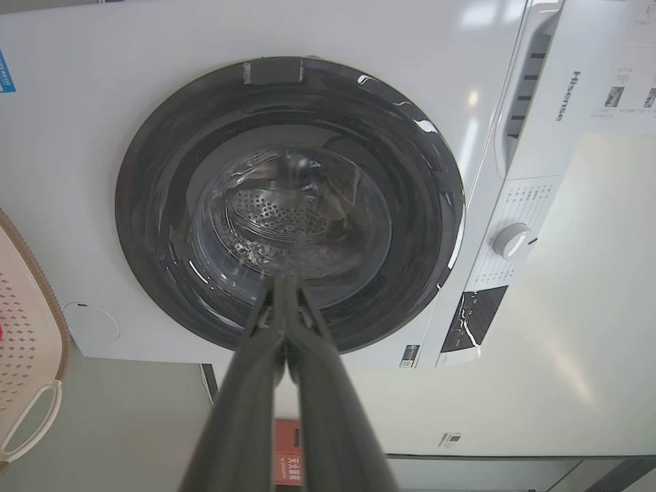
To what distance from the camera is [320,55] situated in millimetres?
374

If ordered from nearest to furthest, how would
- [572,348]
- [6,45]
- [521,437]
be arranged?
[6,45] < [572,348] < [521,437]

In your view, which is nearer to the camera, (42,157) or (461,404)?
(42,157)

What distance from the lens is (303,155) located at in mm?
471

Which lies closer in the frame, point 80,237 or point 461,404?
point 80,237

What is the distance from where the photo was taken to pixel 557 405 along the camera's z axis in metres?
0.866

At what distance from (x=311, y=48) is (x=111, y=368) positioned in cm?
85.9

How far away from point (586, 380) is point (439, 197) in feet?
2.171

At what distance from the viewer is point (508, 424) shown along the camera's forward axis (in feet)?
2.989

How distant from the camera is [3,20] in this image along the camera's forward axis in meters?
0.326

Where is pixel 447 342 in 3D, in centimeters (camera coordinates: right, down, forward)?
(22.6, 18.3, 67.3)

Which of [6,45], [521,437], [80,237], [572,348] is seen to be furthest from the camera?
[521,437]

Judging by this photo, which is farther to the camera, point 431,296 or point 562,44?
point 431,296

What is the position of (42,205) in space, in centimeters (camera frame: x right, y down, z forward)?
(-43.9, -6.2, 46.2)

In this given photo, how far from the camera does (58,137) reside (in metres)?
0.406

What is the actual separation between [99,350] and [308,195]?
555mm

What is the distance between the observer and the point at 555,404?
863mm

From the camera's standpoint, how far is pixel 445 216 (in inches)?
18.83

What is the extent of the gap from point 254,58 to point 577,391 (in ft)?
3.205

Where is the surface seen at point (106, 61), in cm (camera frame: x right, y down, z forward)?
(-26.2, -22.1, 36.1)

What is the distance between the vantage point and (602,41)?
0.398 meters

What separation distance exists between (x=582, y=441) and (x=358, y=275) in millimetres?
902

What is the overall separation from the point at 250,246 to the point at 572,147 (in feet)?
1.576
